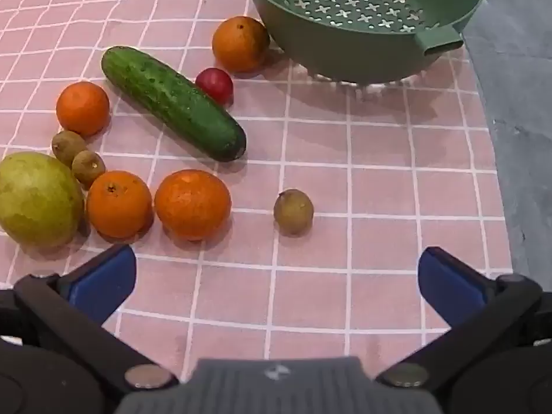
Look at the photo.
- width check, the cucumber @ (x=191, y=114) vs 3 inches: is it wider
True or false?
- false
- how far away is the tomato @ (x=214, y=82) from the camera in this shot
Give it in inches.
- 13.0 inches
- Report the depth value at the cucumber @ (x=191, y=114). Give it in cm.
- 29.7 centimeters
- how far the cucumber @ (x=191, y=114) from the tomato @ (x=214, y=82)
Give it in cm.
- 4.3 centimeters
